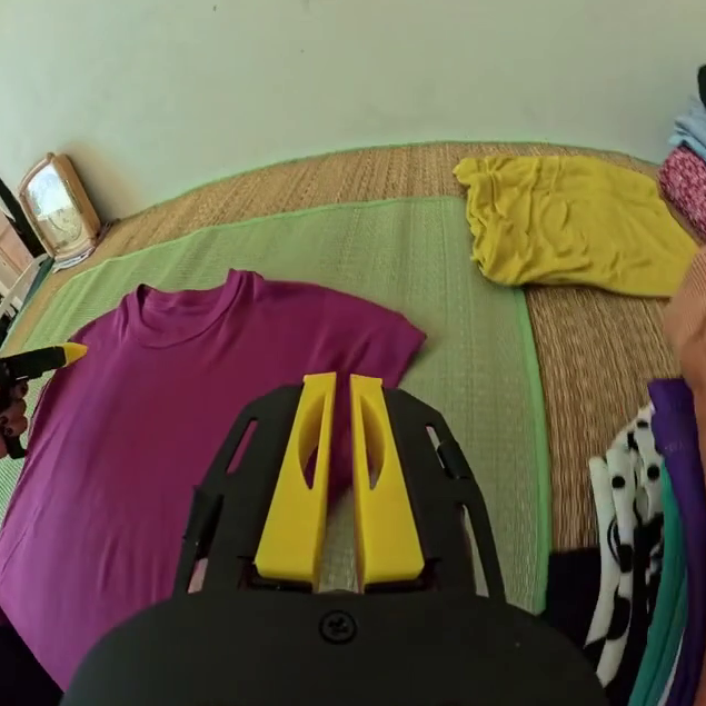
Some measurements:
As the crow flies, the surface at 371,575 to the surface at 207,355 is 32.9cm.
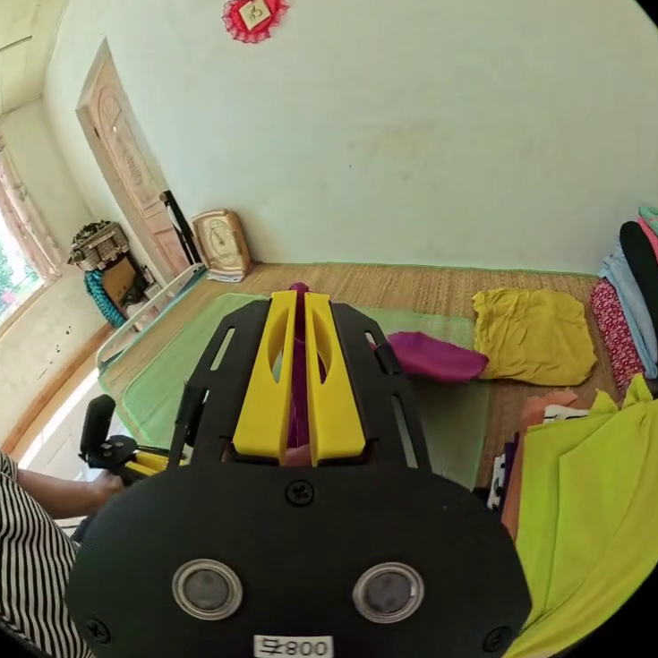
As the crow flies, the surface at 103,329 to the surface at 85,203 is 152.2cm.
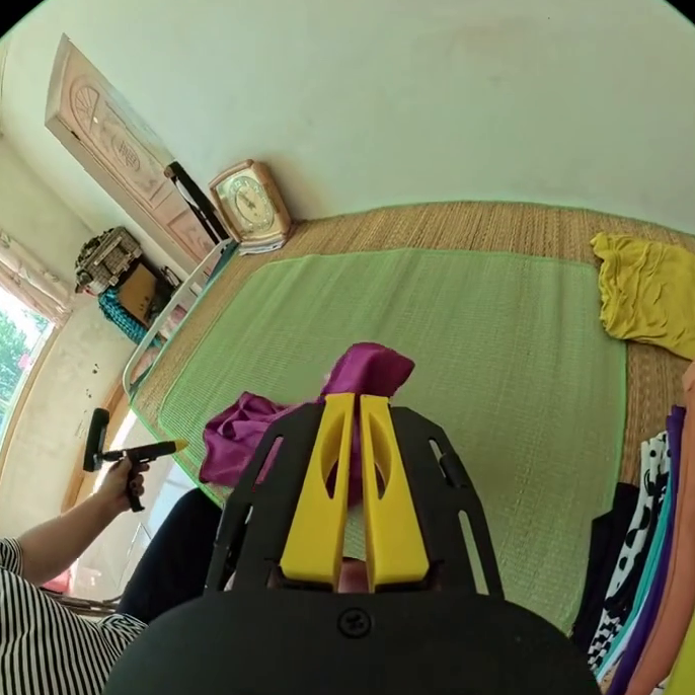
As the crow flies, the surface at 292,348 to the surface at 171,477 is 145.3cm.
